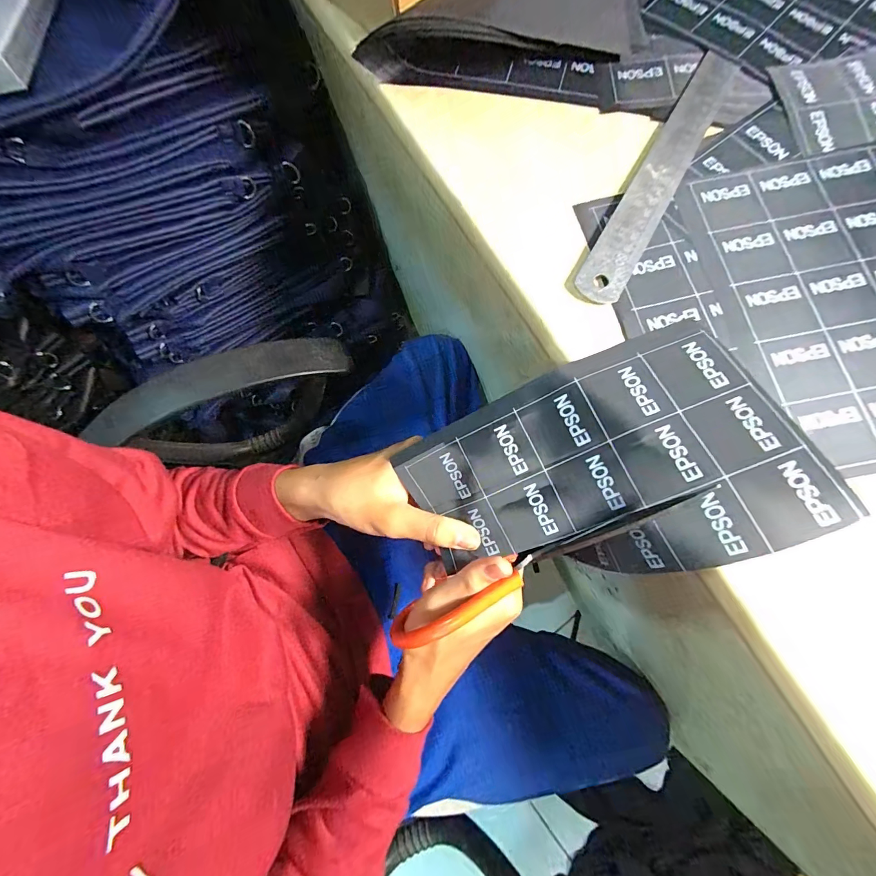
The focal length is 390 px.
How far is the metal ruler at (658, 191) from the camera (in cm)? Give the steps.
Edges: (726, 59), (587, 301)
Physical size ~ 18.8 cm
Size in the image = sqrt((726 - 587)**2 + (301 - 59)**2) = 279 px
Distance = focal length * physical size / size in the image = 390 * 18.8 / 279 = 26.3 cm
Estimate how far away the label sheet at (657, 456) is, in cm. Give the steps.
Edges: (446, 567), (805, 435)
Physical size ~ 23.0 cm
Size in the image = sqrt((805 - 446)**2 + (567 - 435)**2) = 382 px
Distance = focal length * physical size / size in the image = 390 * 23.0 / 382 = 23.5 cm
